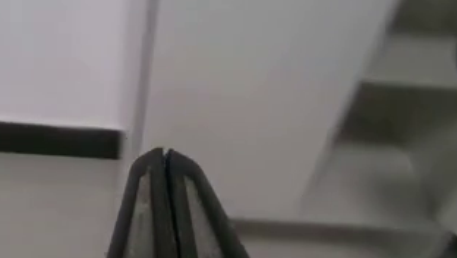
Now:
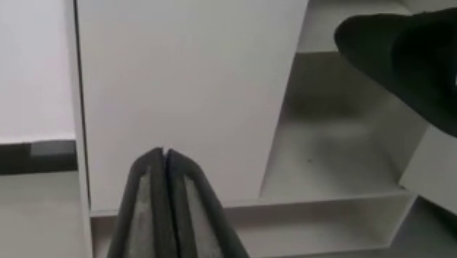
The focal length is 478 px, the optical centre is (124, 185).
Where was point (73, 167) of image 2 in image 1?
[117, 158]
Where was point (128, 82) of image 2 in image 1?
[193, 95]
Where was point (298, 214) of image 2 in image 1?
[329, 234]
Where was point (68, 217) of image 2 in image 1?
[104, 206]
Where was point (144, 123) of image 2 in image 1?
[200, 135]
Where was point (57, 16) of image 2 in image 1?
[123, 10]
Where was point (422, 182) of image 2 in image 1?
out of view
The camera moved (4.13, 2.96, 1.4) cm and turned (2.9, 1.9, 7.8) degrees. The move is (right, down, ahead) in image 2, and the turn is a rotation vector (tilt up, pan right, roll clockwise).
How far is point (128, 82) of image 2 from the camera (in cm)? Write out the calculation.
In image 1: (193, 95)
Lens distortion: small
Without the rotation = (193, 95) rotated by (-2.9, -1.9, -7.8) degrees = (165, 113)
Shift in x = 165 − 128 = 37 px
Pixels from centre = 165 − 124 = 41 px
Depth = (focal length × move right − pixels from centre × move ahead) / shift = (478 × 4.13 − 41 × 1.4) / 37 = (1974.14 − 57.4) / 37 = 1916.74 / 37 = 51.8 cm
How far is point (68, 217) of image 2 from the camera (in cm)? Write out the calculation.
In image 1: (104, 206)
Lens distortion: small
Without the rotation = (104, 206) rotated by (-2.9, -1.9, -7.8) degrees = (93, 234)
Shift in x = 93 − 68 = 25 px
Pixels from centre = 93 − 124 = -31 px
Depth = (focal length × move right − pixels from centre × move ahead) / shift = (478 × 4.13 − (-31) × 1.4) / 25 = (1974.14 − (-43.4)) / 25 = 2017.54 / 25 = 80.7 cm
